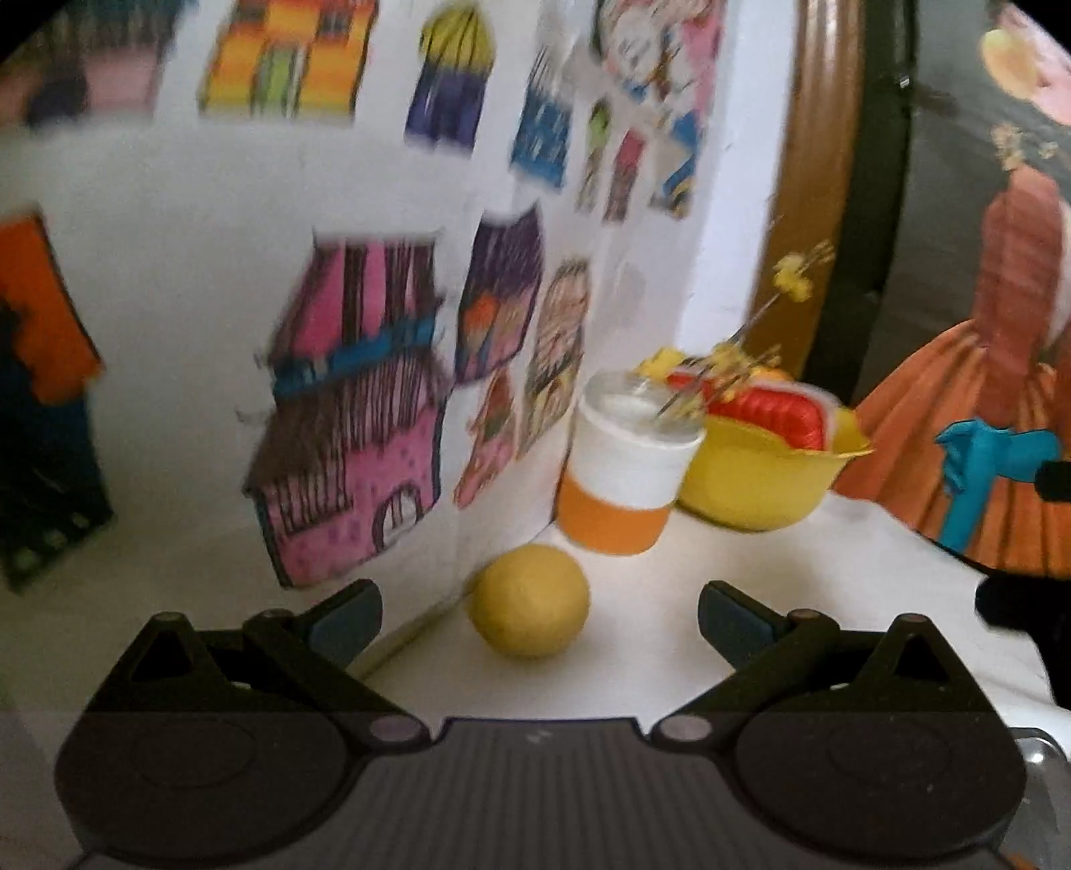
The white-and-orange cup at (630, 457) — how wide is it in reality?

approximately 7.6cm

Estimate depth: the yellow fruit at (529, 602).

approximately 22.4cm

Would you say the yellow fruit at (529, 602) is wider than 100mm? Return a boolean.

false

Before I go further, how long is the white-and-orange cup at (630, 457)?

approximately 12.4cm

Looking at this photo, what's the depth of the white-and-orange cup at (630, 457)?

approximately 29.5cm

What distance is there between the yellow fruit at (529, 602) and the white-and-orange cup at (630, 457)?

approximately 11.5cm

